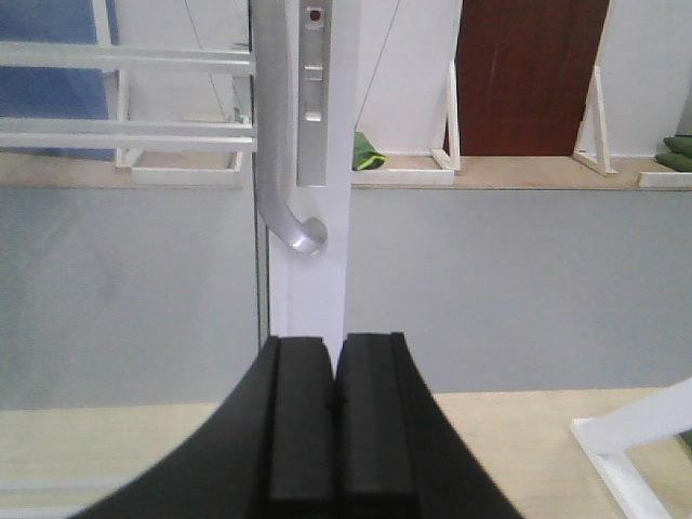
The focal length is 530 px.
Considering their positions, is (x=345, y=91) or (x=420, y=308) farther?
(x=420, y=308)

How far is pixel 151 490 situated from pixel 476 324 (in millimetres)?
1735

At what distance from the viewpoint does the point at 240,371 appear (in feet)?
1.985

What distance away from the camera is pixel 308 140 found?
461mm

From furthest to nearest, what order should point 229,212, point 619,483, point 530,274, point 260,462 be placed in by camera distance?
point 530,274 > point 619,483 > point 229,212 > point 260,462

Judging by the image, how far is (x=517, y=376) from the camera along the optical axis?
1509mm

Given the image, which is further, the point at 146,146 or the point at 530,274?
the point at 530,274

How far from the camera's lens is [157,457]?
2.296ft

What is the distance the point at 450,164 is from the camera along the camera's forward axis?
9.858 feet

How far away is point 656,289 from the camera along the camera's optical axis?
194.8 cm

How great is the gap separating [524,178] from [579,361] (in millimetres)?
1530

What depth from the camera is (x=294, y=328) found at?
55.2 cm

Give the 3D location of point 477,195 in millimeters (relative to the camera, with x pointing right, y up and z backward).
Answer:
(711, 207, -2672)

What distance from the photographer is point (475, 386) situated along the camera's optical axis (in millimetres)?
1467

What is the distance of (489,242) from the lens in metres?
2.232

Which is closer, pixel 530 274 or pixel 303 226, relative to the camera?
pixel 303 226

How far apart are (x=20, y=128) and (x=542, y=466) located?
3.838ft

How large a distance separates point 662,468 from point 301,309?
1.083 m

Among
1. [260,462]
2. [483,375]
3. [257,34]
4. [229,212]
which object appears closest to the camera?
[260,462]

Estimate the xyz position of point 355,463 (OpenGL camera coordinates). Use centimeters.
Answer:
(0.3, -3.2, -7.7)

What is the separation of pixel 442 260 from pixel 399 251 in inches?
6.81

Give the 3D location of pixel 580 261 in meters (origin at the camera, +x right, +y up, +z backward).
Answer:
(0.963, -0.096, -2.116)

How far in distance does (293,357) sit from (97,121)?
16.94 inches
